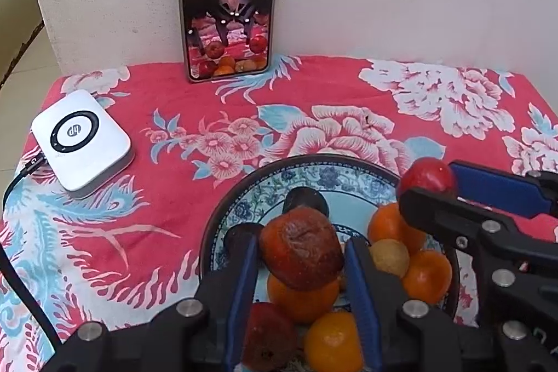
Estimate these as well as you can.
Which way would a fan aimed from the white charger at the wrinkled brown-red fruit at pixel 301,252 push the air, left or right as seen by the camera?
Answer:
Right
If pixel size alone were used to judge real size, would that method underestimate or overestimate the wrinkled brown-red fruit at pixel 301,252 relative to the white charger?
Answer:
Overestimate
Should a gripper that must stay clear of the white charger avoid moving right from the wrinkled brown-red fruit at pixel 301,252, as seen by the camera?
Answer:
No
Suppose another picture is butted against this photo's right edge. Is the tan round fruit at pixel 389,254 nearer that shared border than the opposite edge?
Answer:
Yes
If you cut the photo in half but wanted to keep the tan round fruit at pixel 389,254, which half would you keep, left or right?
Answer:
Right
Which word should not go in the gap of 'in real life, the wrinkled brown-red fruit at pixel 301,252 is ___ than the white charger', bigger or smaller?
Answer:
Bigger
